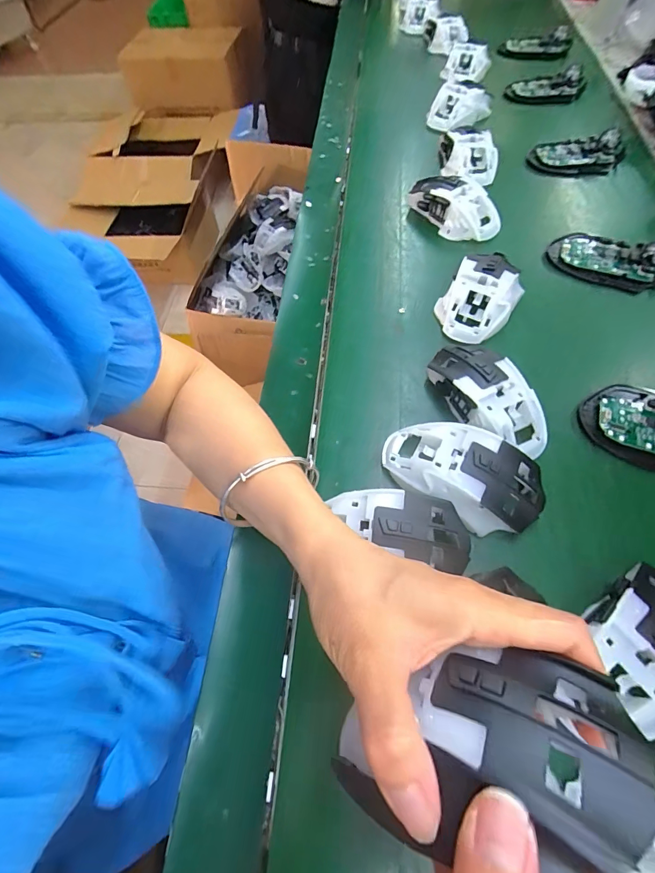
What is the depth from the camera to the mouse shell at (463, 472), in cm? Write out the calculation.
Edge pixels: (399, 429), (535, 520)
Physical span parallel to the image plane ≈ 12.2 cm
Span in pixels = √((535 − 399)² + (520 − 429)²) = 164 px
Focal length ≈ 380 px
Distance = focal length × physical span ÷ span in pixels = 380 × 12.2 ÷ 164 = 28.3 cm
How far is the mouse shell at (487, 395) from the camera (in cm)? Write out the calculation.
Edge pixels: (427, 367), (547, 427)
Physical span parallel to the image plane ≈ 11.1 cm
Span in pixels = √((547 − 427)² + (427 − 367)²) = 134 px
Distance = focal length × physical span ÷ span in pixels = 380 × 11.1 ÷ 134 = 31.5 cm
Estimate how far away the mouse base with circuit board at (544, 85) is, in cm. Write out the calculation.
Edge pixels: (505, 99), (584, 76)
Physical span parallel to the image plane ≈ 12.6 cm
Span in pixels = √((584 − 505)² + (99 − 76)²) = 82 px
Distance = focal length × physical span ÷ span in pixels = 380 × 12.6 ÷ 82 = 58.4 cm
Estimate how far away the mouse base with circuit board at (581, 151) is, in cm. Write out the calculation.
Edge pixels: (529, 167), (625, 146)
Physical span parallel to the image plane ≈ 12.3 cm
Span in pixels = √((625 − 529)² + (167 − 146)²) = 98 px
Distance = focal length × physical span ÷ span in pixels = 380 × 12.3 ÷ 98 = 47.7 cm
